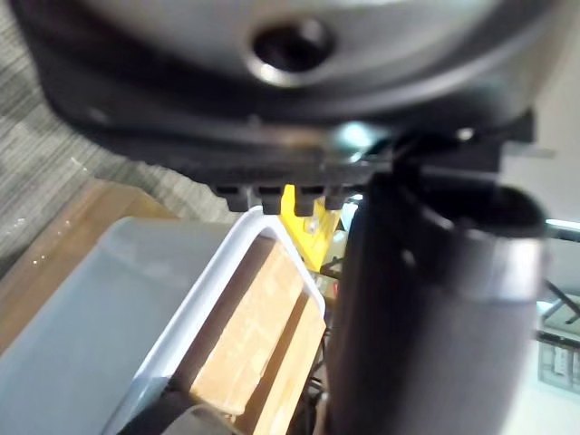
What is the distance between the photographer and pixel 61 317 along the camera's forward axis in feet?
1.26

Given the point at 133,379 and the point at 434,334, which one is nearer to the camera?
the point at 434,334

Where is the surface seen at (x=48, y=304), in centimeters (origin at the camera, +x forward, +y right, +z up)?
(42.0, -39.1, -11.0)

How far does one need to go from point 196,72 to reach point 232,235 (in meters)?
0.28

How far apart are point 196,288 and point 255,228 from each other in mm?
95

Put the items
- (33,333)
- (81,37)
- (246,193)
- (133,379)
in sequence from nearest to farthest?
(81,37) → (246,193) → (133,379) → (33,333)

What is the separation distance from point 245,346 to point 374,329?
13.23 inches

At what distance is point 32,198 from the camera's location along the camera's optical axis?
1.932 ft

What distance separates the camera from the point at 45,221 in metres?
0.62

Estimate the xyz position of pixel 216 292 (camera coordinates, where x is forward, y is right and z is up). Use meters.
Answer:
(0.293, -0.091, -0.063)

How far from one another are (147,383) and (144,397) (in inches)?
0.50

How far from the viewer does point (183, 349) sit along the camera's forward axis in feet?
0.88

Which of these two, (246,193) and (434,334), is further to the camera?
(246,193)

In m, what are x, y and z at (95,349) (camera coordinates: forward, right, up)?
(0.313, -0.236, -0.133)

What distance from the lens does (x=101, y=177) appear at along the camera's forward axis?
696mm

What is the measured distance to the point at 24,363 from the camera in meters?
0.36

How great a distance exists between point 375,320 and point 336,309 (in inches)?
0.56

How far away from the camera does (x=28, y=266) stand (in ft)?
1.72

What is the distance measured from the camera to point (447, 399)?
0.154 ft

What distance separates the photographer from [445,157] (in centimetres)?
5.0

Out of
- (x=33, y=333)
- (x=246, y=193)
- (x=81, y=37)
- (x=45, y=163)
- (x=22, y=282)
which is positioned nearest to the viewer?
(x=81, y=37)

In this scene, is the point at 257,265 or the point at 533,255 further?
the point at 257,265

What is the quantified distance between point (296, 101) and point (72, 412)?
386mm
